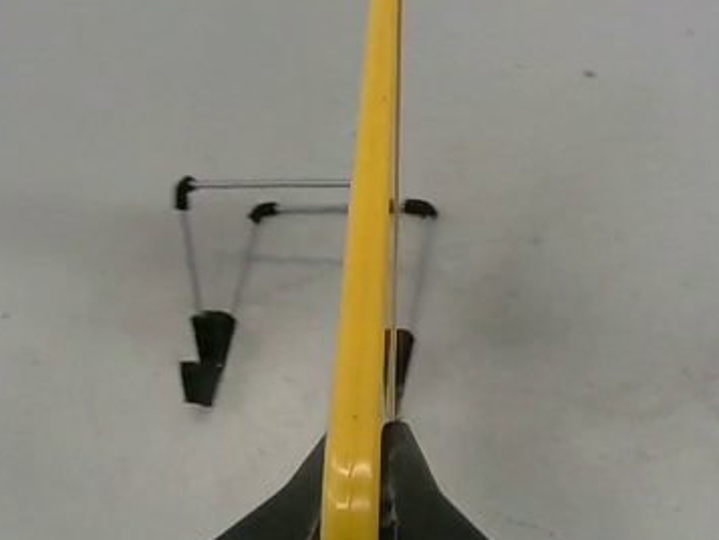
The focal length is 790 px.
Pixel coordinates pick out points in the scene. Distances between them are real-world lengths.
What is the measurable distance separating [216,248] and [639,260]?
1.085 ft

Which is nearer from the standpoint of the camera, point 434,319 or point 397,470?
point 397,470

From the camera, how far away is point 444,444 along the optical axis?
49.8 centimetres

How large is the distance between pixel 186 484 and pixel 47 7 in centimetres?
59.5

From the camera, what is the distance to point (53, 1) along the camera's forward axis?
35.58 inches

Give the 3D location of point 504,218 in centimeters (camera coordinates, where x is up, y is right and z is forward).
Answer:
(3.5, 10.2, 55.6)

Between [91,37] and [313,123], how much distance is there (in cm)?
31.7

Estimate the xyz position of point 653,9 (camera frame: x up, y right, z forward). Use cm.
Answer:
(19.1, 21.7, 58.6)

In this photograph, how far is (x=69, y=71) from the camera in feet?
2.74

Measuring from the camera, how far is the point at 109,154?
0.75 m

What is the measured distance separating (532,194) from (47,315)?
42.4cm

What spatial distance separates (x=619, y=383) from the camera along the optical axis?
0.47m

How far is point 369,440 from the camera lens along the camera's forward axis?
8.5 centimetres

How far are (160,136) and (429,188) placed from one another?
28.0 centimetres

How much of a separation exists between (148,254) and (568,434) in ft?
1.27

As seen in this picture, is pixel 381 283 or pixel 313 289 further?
pixel 313 289

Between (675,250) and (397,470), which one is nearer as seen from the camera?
(397,470)

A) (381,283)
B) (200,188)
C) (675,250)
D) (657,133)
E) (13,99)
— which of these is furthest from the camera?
(13,99)

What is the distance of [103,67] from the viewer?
2.678 feet

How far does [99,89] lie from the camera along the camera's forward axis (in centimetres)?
80.3

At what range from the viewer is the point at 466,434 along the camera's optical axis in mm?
495

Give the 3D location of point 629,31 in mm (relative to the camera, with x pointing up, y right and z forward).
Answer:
(175, 199, 586)

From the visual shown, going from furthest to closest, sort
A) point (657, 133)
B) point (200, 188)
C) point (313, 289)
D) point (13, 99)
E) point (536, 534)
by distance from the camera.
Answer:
point (13, 99), point (200, 188), point (313, 289), point (657, 133), point (536, 534)
